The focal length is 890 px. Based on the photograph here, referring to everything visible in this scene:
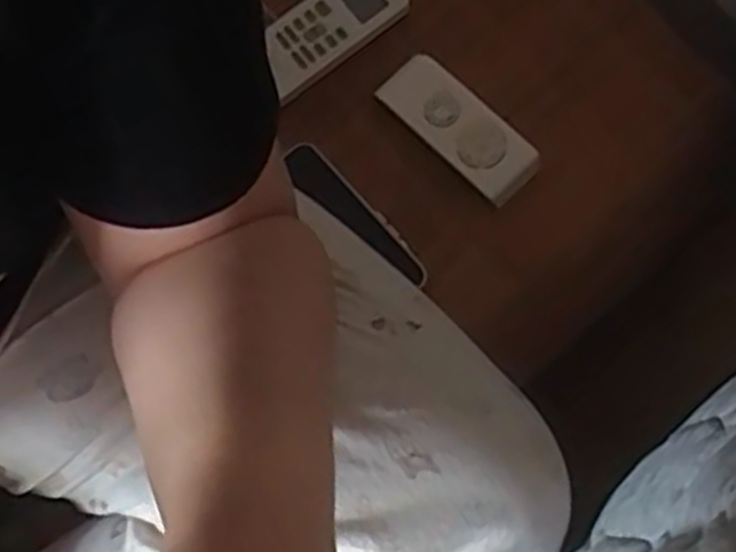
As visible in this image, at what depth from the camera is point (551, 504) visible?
17.04 inches

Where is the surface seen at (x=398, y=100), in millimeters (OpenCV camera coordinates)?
(23, -129, 663)

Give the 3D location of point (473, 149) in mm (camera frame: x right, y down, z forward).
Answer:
(76, -90, 644)

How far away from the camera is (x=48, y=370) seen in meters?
0.46

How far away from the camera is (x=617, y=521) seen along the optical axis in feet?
1.35

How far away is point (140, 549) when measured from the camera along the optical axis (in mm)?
462

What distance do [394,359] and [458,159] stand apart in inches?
9.56

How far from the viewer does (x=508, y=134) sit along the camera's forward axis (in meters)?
0.64

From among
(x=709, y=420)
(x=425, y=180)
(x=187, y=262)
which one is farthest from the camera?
(x=425, y=180)

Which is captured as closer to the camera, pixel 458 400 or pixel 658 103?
pixel 458 400

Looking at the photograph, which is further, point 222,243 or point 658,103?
point 658,103

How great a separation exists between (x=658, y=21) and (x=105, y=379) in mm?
487

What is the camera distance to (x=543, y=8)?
0.69 metres

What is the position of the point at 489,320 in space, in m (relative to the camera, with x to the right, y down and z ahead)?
(0.083, 0.030, 0.610)

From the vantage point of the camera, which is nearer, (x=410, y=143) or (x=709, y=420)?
(x=709, y=420)

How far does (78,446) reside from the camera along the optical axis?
1.513 ft

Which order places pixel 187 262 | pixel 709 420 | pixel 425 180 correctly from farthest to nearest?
pixel 425 180 > pixel 709 420 > pixel 187 262

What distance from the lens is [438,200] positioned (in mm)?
640

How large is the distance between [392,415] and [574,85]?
35.8cm

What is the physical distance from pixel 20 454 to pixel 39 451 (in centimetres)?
1.4

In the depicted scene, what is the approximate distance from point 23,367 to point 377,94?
333mm

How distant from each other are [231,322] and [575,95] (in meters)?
0.44

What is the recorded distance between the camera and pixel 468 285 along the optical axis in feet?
2.02
